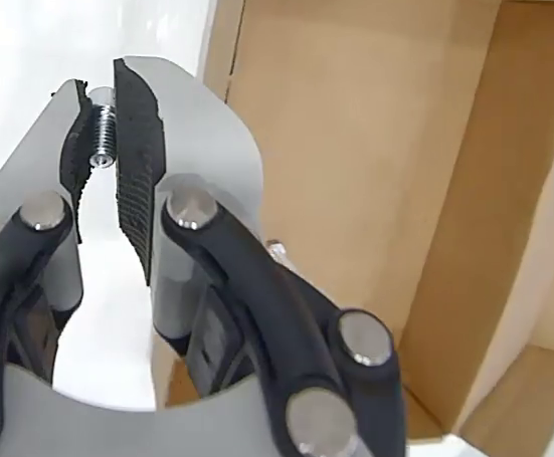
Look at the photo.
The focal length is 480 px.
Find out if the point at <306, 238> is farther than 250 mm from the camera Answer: Yep.
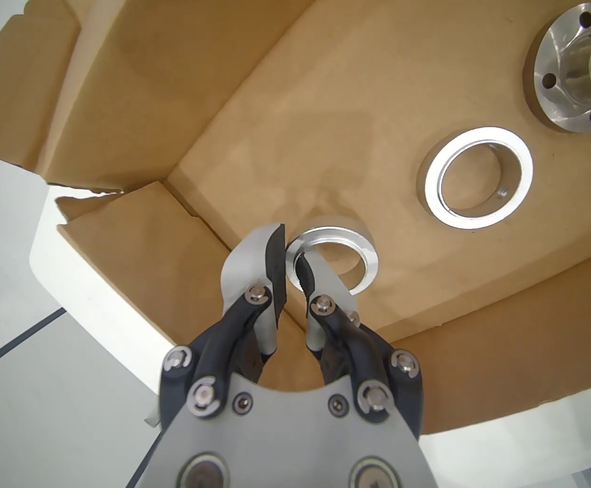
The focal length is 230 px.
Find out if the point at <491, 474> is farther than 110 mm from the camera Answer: Yep.
